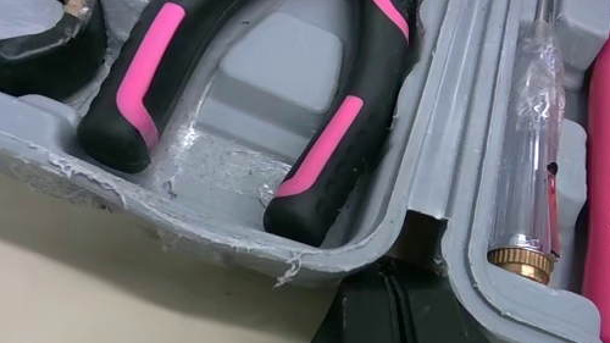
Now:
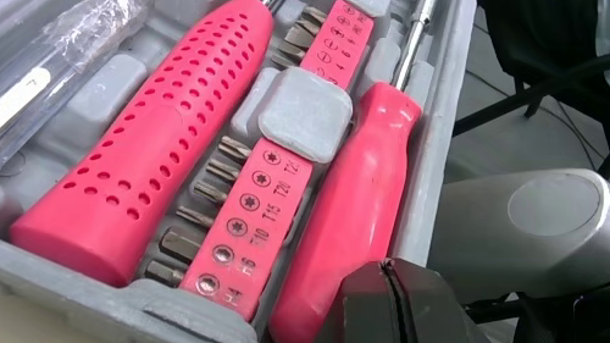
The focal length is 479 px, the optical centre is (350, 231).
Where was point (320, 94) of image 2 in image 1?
out of view
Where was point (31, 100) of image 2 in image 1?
[535, 191]
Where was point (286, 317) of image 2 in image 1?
out of view
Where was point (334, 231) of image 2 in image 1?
out of view
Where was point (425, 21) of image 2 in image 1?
out of view
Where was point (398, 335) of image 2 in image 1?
on the gripper
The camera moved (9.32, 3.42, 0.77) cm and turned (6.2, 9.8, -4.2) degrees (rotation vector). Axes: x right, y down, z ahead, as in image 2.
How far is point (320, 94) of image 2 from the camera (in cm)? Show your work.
In image 1: out of view, so can't triangulate
Depth by eye: about 13.4 cm
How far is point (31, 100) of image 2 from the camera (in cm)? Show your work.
In image 1: (535, 191)
Lens distortion: small
Corrected for the turn = (535, 191) rotated by (-6.2, -9.8, 4.2) degrees = (446, 254)
Disparity in x = 446 - 31 = 415 px
Pixels from centre = 446 - 350 = 96 px
Depth = (focal length * move right - pixels from centre * move ahead) / disparity = (479 * 9.32 - 96 * 0.77) / 415 = (4464.28 - 73.92) / 415 = 4390.36 / 415 = 10.6 cm
